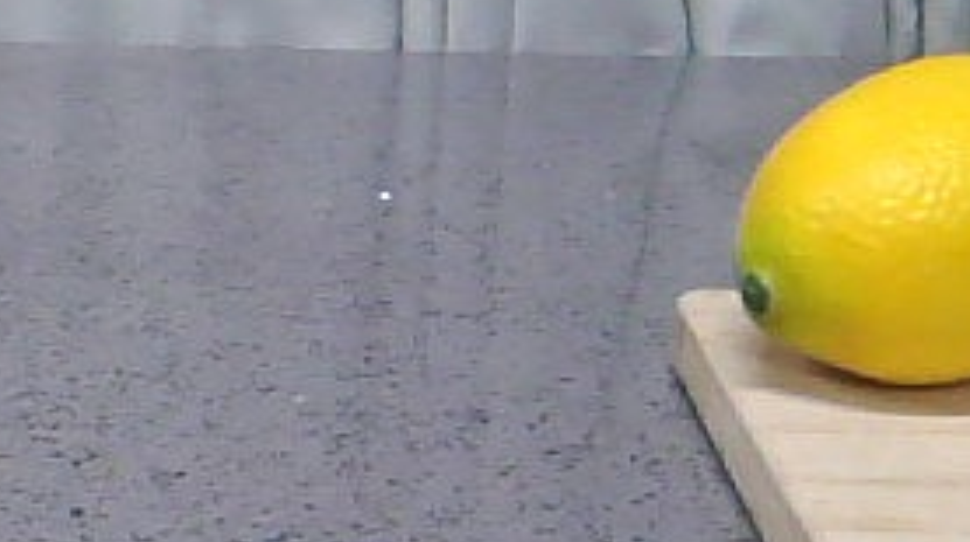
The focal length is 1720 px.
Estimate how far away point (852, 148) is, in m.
0.349
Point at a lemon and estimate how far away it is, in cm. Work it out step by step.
Location: (936, 222)
Opposite edges: (938, 57), (938, 379)
Size in pixels = 379 − 57 = 322 px
Actual size ≈ 6.8 cm
Distance = focal length × actual size / size in pixels = 1720 × 6.8 / 322 = 36.3 cm
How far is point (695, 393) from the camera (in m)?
0.391
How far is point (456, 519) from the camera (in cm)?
34.7
